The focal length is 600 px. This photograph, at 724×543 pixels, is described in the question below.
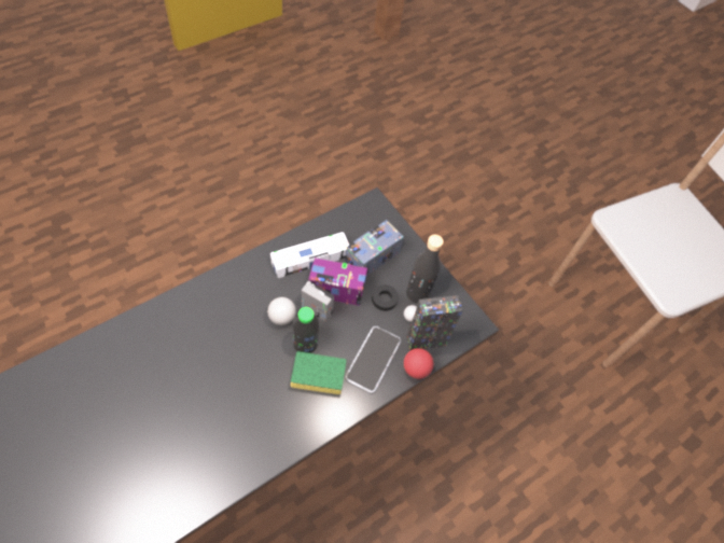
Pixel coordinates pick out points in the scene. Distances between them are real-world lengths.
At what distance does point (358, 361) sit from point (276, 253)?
0.33 metres

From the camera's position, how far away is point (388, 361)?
1386 mm

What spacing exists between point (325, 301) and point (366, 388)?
8.50 inches

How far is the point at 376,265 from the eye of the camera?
1504 millimetres

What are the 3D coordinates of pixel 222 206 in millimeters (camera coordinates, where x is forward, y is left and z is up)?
(2529, 586, 273)

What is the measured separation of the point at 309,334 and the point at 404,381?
9.84 inches

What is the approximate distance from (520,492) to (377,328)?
3.237 feet

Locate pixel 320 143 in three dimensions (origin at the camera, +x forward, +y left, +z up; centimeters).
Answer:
(275.6, 19.0, 58.4)

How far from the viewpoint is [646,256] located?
200.5 centimetres

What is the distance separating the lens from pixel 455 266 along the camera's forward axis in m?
2.47

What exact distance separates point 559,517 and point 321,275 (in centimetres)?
124.6

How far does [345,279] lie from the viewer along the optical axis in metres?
1.41

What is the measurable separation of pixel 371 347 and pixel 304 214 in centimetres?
124.3

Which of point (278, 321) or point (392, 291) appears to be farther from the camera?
point (392, 291)

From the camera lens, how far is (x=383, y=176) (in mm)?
2689

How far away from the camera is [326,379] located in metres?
1.32

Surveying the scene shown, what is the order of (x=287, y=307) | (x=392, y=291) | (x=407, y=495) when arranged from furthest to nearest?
(x=407, y=495) → (x=392, y=291) → (x=287, y=307)

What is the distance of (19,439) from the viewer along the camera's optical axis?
123.7cm

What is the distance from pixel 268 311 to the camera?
4.548ft

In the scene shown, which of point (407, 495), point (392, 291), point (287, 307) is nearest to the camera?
point (287, 307)

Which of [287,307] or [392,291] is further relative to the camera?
[392,291]

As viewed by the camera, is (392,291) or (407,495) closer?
(392,291)

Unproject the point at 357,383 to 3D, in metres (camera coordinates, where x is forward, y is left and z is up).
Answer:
(1.352, 0.011, -0.250)
